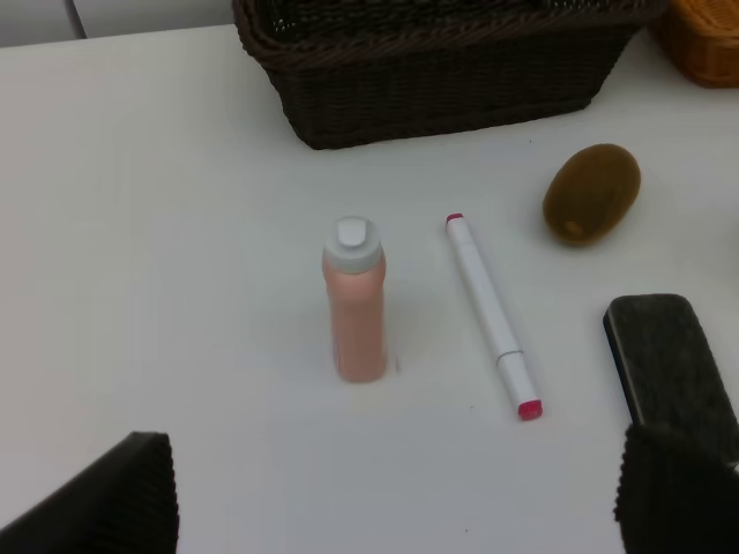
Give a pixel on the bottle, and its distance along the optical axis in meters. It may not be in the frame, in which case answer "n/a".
(357,312), 0.373m
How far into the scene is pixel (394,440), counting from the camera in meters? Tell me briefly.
From where the picture was taken, pixel (394,440) is about 0.411m away.
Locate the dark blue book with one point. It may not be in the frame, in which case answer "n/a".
n/a
